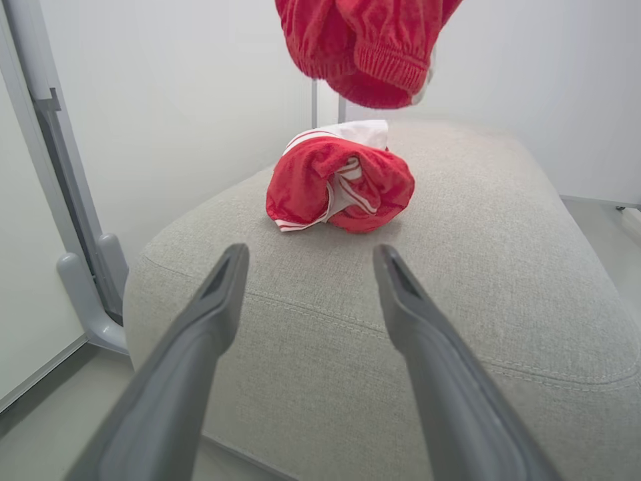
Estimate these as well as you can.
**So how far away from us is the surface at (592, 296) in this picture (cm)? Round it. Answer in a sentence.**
In camera coordinates, the surface at (592, 296) has a depth of 28 cm.

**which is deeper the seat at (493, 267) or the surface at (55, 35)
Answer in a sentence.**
Seen from the camera, of the seat at (493, 267) and the surface at (55, 35) the further one is the surface at (55, 35).

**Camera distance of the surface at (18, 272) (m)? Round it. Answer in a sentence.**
The z-distance from the camera to the surface at (18, 272) is 0.48 m.

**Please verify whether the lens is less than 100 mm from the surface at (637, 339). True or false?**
false

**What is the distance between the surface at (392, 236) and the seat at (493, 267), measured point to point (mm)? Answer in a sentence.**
Measured in 3D, the distance from the surface at (392, 236) to the seat at (493, 267) is 100 mm.

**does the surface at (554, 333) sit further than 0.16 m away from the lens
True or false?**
true

